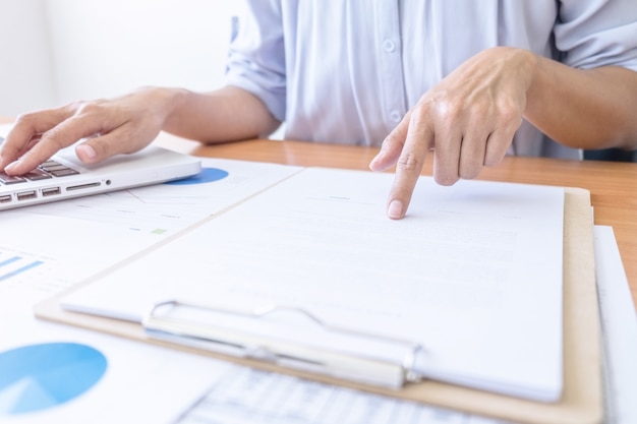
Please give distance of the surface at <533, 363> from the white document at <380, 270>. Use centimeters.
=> approx. 8.8cm
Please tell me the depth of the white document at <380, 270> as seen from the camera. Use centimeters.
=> approx. 40.0cm
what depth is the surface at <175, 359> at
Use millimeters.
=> approx. 356mm
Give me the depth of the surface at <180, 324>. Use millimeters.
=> approx. 361mm
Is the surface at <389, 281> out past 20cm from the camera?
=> yes
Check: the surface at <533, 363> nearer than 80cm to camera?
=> yes
